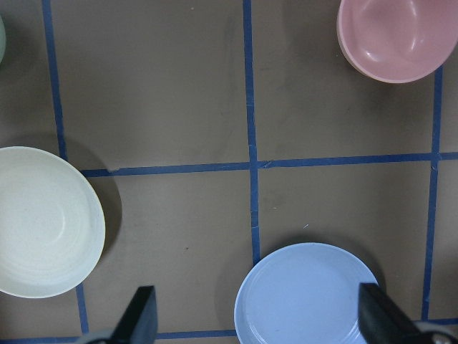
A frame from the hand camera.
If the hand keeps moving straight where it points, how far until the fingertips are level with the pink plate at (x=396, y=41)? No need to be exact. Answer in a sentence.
Ignoring sideways offset, the pink plate at (x=396, y=41) is ahead of the fingertips along the approach axis by 10 inches.
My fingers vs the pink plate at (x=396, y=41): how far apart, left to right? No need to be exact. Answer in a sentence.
Measured left/right from the fingertips, the pink plate at (x=396, y=41) sits 7 inches right.
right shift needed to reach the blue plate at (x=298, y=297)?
yes
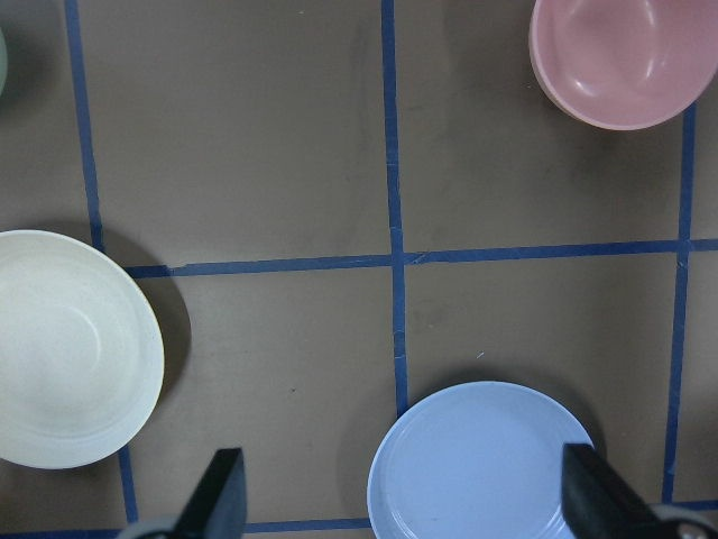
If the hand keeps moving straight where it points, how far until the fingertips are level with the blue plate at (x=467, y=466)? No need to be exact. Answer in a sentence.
Ignoring sideways offset, the blue plate is ahead of the fingertips along the approach axis by 11 inches.
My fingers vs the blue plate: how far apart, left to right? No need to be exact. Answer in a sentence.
Measured left/right from the fingertips, the blue plate sits 3 inches right.
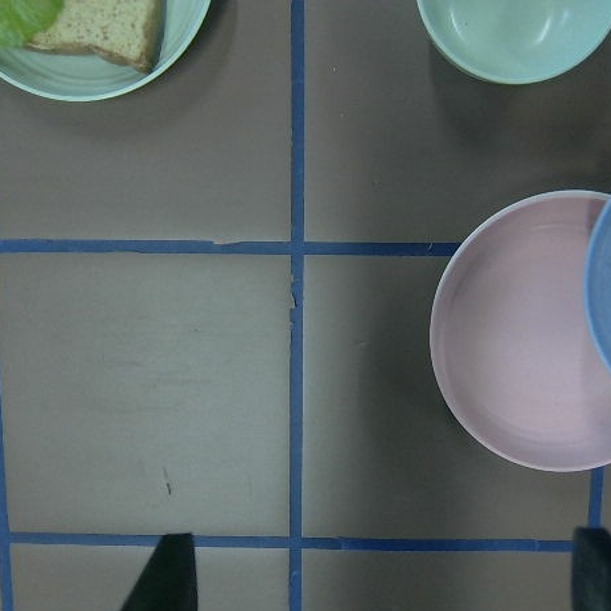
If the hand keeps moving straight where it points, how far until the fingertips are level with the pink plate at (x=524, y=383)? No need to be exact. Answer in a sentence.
Ignoring sideways offset, the pink plate is ahead of the fingertips along the approach axis by 13 inches.
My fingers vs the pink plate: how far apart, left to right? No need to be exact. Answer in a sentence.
Measured left/right from the fingertips, the pink plate sits 5 inches right.
